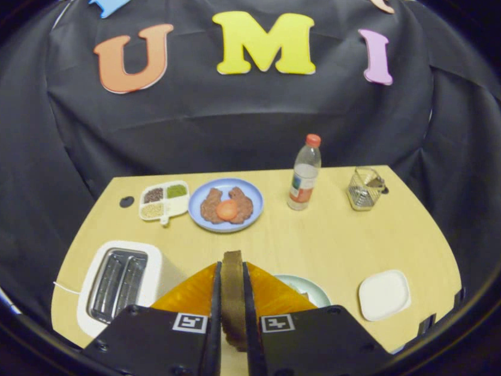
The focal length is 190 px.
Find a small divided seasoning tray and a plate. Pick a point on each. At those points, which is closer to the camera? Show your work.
Small divided seasoning tray: at (163, 205), depth ~ 51.9 cm
Plate: at (224, 184), depth ~ 59.0 cm
Depths: 51.9 < 59.0
Closer: small divided seasoning tray
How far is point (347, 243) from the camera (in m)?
0.400
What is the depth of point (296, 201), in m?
0.494
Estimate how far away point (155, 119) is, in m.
0.640
